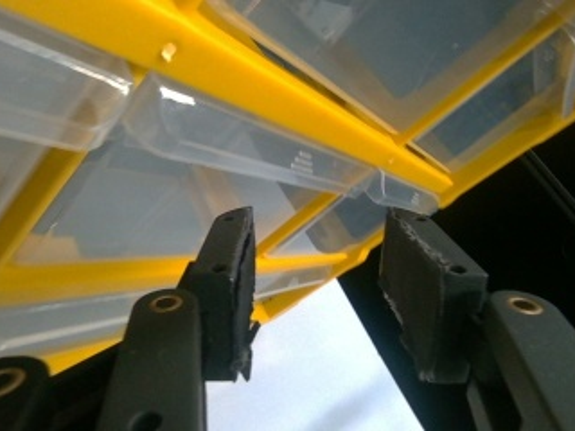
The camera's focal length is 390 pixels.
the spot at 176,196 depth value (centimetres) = 13.2
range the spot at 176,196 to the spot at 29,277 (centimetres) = 5.1
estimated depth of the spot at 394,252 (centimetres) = 10.0
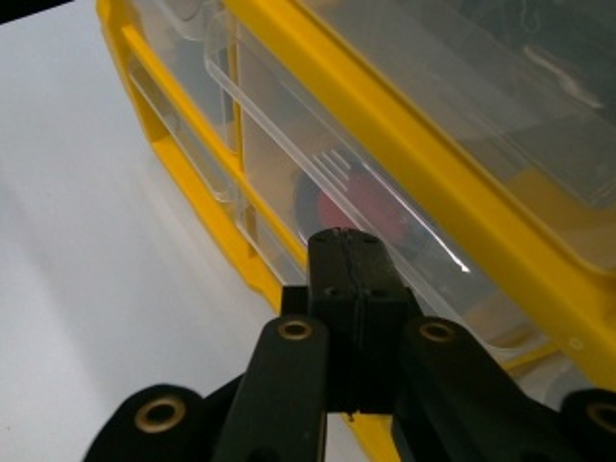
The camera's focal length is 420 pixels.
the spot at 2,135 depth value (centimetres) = 33.8
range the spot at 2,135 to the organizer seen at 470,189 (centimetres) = 38.8
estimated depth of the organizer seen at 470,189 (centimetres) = 8.5
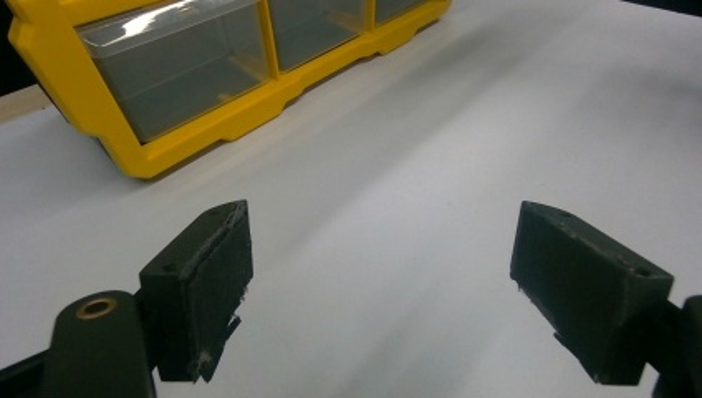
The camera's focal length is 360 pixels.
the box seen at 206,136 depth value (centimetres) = 27.2
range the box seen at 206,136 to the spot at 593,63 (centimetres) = 38.8
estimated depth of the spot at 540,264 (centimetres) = 8.6
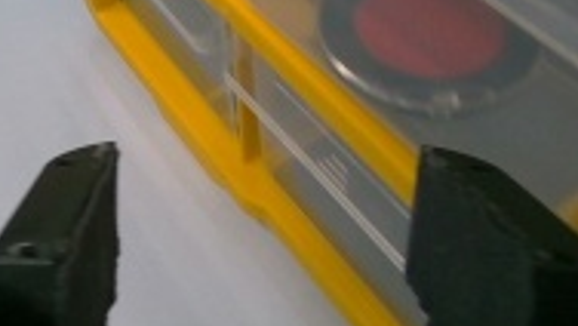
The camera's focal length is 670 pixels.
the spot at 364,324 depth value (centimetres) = 25.4
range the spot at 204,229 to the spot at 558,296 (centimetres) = 23.6
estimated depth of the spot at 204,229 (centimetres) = 29.8
